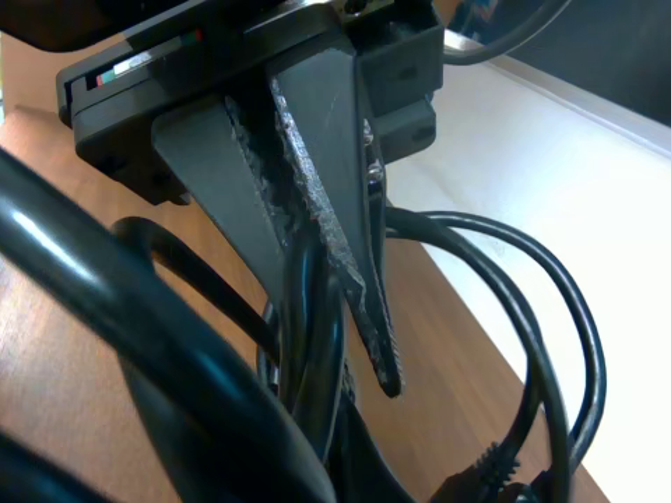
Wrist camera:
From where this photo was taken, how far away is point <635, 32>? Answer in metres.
From the viewpoint of this photo, point <635, 32> is 0.709 m away.

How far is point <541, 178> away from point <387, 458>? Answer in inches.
Straight-line distance, point <541, 178> to point <387, 458>: 19.3 in.

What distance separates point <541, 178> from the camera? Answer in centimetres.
Point <541, 178> sits 72.7 cm from the camera.

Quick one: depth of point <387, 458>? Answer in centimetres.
The camera is separated from point <387, 458> by 49.8 cm.

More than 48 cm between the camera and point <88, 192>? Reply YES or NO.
YES.

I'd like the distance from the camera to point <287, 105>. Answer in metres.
Point <287, 105> appears at a camera distance of 0.103 m.

